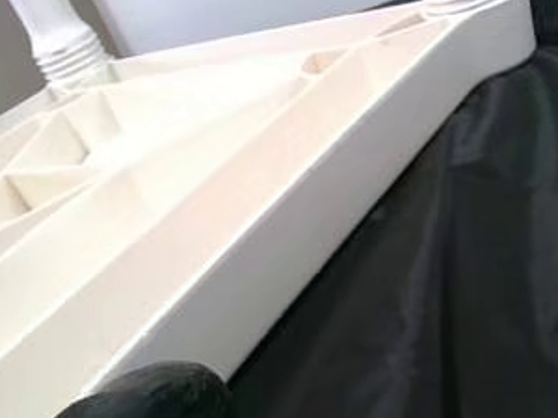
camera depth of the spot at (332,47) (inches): 15.5
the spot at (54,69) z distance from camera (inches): 23.8
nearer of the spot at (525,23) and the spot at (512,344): spot at (512,344)
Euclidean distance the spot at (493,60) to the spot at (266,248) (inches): 7.0
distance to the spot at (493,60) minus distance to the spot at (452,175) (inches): 2.9
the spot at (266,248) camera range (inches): 9.2
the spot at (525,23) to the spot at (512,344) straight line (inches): 8.6
